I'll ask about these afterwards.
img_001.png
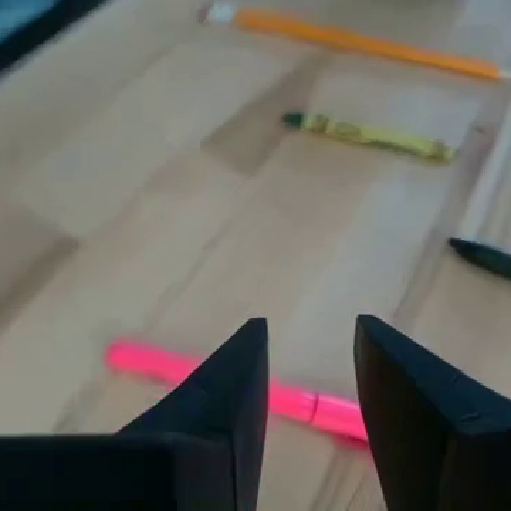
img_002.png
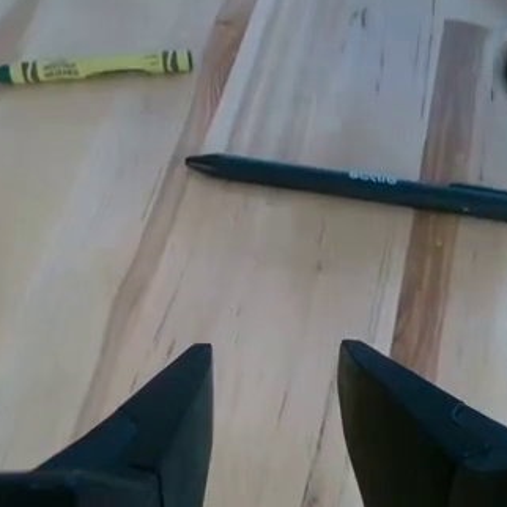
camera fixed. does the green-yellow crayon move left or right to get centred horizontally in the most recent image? right
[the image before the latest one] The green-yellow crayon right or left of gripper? right
